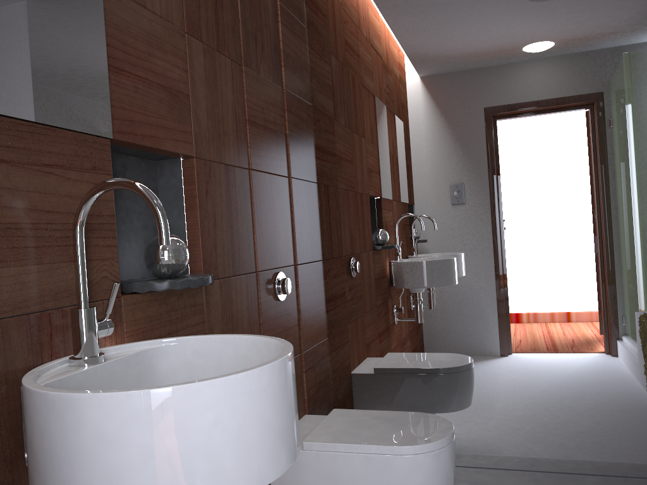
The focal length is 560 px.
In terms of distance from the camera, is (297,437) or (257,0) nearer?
(297,437)

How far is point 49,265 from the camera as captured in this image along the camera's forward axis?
958 mm

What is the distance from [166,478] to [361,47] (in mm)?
1894

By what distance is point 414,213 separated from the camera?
218cm

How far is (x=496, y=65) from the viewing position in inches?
81.5

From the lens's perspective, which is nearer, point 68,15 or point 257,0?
point 68,15

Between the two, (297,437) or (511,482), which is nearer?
(297,437)

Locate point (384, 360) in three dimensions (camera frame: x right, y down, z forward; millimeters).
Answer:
(243, 470, 2235)

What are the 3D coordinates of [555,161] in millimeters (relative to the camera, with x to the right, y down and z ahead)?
(835, -290, 2014)

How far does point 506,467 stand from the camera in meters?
2.10

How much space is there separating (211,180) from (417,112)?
1.00 m

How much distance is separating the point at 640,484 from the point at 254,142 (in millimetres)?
1741

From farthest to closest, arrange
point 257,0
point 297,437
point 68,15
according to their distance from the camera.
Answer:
point 257,0
point 68,15
point 297,437

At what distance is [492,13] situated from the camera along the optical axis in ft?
6.79

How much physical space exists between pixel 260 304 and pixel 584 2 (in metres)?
1.54

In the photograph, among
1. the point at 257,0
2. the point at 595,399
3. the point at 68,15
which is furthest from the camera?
the point at 595,399

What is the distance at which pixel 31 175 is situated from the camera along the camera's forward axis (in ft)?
3.07

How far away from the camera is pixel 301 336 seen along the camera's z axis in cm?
203

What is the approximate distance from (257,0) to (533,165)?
1127 mm

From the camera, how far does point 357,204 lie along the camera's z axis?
2253 millimetres

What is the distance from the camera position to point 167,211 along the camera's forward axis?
146 centimetres

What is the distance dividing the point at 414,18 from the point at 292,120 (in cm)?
63

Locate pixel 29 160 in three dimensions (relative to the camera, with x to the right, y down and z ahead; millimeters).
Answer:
(-489, -137, 932)
